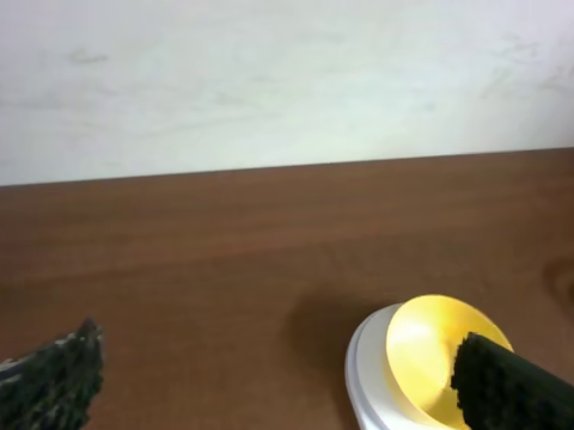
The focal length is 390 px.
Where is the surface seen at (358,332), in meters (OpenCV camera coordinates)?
(0.074, 0.122, 0.403)

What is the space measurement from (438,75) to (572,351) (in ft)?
1.258

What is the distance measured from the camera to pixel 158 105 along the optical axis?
0.464 meters

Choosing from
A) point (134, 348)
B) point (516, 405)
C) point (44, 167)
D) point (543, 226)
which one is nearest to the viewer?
point (516, 405)

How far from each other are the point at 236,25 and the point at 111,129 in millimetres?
196

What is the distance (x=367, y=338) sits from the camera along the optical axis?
38.6 cm

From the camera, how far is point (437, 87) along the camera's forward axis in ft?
1.807

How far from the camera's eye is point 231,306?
16.87 inches

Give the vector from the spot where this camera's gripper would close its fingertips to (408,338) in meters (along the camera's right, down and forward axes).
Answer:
(0.119, 0.086, 0.281)

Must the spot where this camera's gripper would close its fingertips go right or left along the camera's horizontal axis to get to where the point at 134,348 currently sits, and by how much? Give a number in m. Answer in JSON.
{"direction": "left", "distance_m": 0.150}

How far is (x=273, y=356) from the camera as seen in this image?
1.307ft

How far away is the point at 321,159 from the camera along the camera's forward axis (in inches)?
23.63

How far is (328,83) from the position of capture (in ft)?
1.641

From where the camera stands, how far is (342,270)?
1.579 feet

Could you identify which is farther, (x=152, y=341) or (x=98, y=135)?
(x=98, y=135)

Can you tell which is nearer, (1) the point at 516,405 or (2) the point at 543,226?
(1) the point at 516,405

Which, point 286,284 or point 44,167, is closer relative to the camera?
point 286,284

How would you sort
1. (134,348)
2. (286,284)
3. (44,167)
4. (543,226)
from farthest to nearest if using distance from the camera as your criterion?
(543,226), (44,167), (286,284), (134,348)

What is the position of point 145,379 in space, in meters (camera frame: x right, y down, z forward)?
(-0.135, 0.156, 0.366)

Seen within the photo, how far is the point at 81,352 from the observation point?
0.281 ft

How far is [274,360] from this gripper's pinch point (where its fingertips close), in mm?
322

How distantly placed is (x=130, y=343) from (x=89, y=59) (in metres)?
0.297

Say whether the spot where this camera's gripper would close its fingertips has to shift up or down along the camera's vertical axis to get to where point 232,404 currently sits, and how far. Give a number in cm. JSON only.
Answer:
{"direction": "down", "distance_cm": 14.4}

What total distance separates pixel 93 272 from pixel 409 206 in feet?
1.405

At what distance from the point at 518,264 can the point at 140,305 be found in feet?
1.603

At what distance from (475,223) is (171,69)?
1.522ft

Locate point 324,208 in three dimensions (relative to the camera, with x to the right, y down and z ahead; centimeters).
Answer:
(5.3, -0.9, 54.6)
